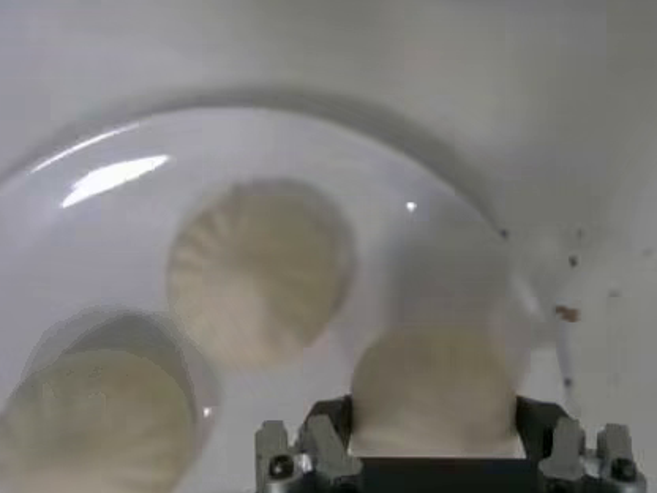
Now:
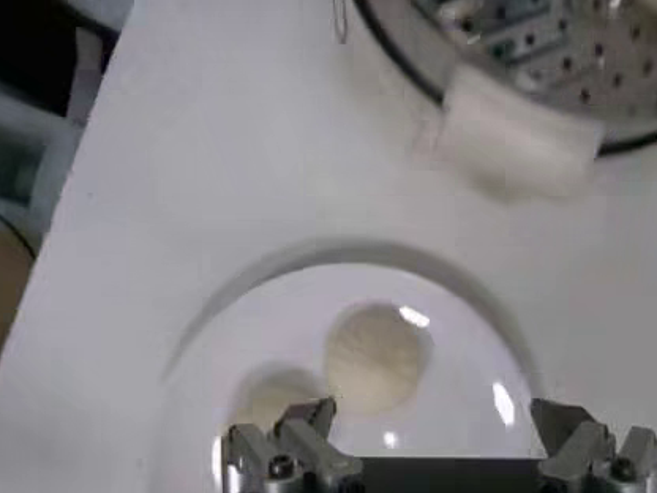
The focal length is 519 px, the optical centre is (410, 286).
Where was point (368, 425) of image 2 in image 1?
[219, 404]
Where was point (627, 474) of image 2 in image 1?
on the gripper
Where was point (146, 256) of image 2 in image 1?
out of view
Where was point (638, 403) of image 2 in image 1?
[619, 340]
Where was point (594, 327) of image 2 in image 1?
[547, 236]
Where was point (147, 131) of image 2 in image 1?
out of view
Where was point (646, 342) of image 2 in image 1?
[623, 252]
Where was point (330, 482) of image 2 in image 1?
on the gripper
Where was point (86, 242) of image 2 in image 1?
out of view
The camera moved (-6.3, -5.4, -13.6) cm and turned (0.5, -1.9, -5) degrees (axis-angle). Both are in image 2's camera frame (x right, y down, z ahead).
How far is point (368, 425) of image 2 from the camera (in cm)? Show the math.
Match in image 1: (219, 404)
Lens distortion: small
Corrected for the turn = (219, 404) rotated by (-0.5, 1.9, 5) degrees = (228, 391)
Shift in x = 228 - 368 = -140 px
Pixels from centre = 228 - 410 = -182 px
Depth = (focal length * move right - pixels from centre * move ahead) / shift = (519 * (-6.3) - (-182) * (-13.6)) / (-140) = (-3269.7 - 2475.2) / (-140) = -5744.9 / (-140) = 41.0 cm
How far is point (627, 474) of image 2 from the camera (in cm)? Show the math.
Match in image 1: it moves with the camera, so can't triangulate
Estimated depth ≈ 15.0 cm
